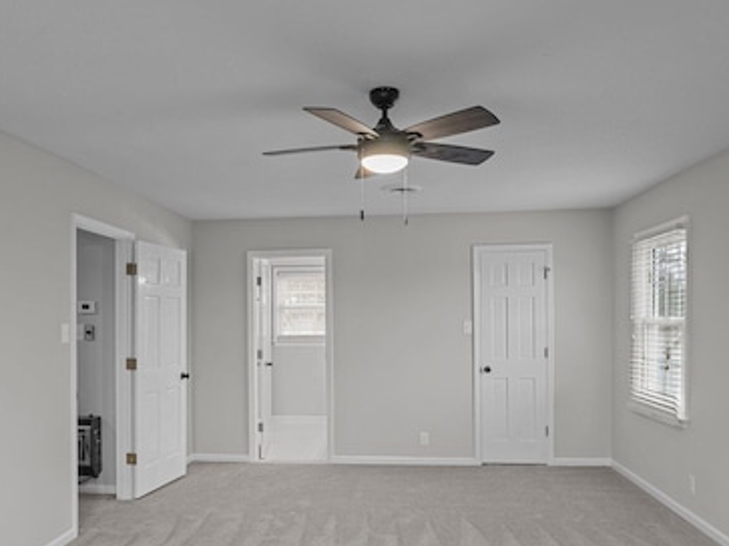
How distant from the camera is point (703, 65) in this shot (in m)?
2.73

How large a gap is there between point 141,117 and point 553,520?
362 centimetres

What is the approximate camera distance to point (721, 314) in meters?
4.06

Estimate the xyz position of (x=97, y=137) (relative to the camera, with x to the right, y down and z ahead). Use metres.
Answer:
(-1.48, -0.74, 3.61)

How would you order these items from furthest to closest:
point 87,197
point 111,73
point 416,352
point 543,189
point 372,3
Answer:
point 416,352
point 543,189
point 87,197
point 111,73
point 372,3

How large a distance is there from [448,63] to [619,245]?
153 inches

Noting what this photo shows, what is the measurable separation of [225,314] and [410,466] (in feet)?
7.61

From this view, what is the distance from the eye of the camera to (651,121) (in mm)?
3490

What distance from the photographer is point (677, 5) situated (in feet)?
7.27

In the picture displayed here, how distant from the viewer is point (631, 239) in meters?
5.64

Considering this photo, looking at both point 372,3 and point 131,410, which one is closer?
point 372,3

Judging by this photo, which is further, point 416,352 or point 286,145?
point 416,352

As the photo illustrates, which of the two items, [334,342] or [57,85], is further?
[334,342]

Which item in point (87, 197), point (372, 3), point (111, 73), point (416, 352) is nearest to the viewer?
point (372, 3)

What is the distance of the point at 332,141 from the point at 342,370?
9.94ft

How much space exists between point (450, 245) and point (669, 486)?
2764 mm

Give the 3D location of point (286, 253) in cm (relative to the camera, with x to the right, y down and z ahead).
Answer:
(-76, -17, 632)

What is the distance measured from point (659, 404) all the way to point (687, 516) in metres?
0.88

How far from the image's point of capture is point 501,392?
612 cm

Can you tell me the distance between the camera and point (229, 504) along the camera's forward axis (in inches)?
187

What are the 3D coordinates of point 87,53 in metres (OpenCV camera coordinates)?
(-1.05, -0.82, 2.50)

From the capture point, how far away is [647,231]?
5224 millimetres

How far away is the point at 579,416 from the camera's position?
6.08 metres
